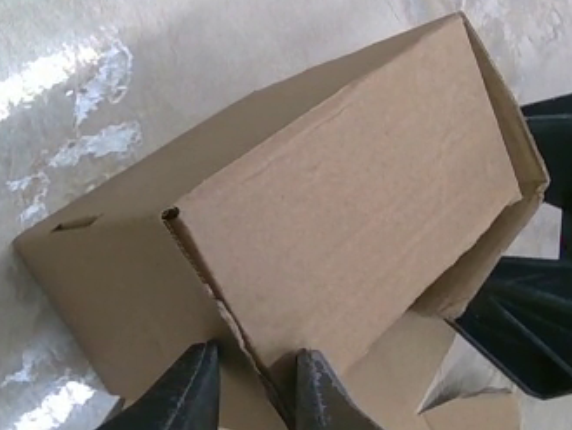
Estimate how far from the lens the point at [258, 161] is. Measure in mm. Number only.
143
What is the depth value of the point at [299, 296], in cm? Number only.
14.8
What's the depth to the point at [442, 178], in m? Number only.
0.180
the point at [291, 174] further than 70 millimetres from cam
Yes
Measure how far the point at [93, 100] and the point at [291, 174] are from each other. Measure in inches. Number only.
4.2
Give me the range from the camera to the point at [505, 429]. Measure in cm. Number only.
33.1
